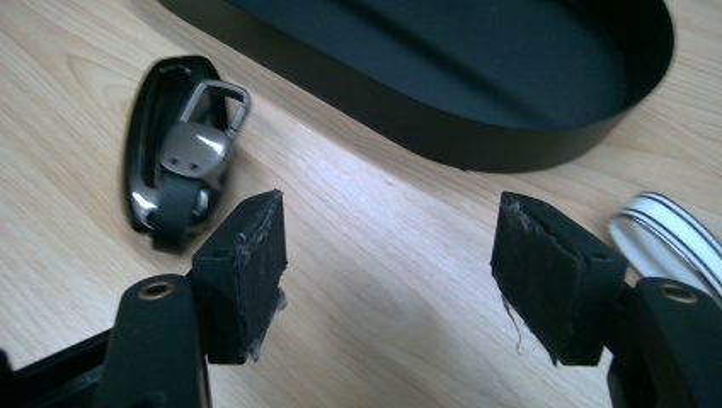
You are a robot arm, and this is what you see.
(1) For this image, is the camera closer to pixel [509, 43] or not, when compared with the fob @ [169, 153]? (yes/no)
Solution: No.
(2) I want to know how far pixel [453, 17] is from the camera. Use cm.
Solution: 20.2 cm.
(3) Determine whether pixel [179, 116] is positioned farther from the camera than pixel [617, 133]. (yes/no)
Solution: No.
(4) Which is farther out, pixel [293, 97] or pixel [520, 245]?
Solution: Pixel [293, 97].
(5) Depth to pixel [41, 113], please. Use cm.
Solution: 16.5 cm.
